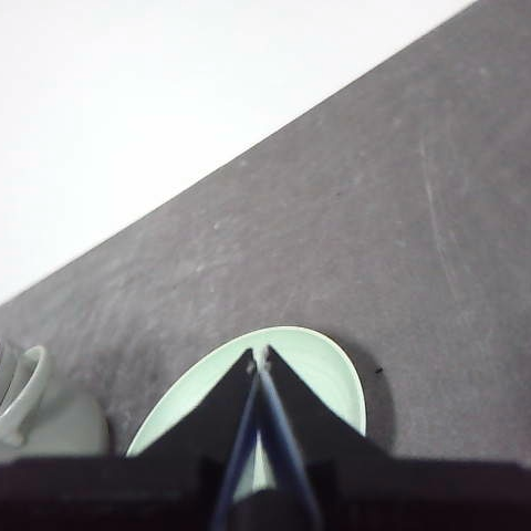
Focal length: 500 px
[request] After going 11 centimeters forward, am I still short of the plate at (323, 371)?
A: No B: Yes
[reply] B
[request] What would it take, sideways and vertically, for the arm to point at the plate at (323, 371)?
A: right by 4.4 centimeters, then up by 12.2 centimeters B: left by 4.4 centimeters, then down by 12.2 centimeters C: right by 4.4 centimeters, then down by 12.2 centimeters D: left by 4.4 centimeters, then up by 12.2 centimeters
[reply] C
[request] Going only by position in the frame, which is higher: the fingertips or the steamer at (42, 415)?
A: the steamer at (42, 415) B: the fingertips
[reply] B
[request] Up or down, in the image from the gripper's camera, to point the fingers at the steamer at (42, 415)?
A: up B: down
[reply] B
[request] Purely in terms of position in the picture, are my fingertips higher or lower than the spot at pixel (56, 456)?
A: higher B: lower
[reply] A
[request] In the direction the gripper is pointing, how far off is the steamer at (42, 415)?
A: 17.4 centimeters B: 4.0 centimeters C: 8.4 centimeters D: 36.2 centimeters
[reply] A
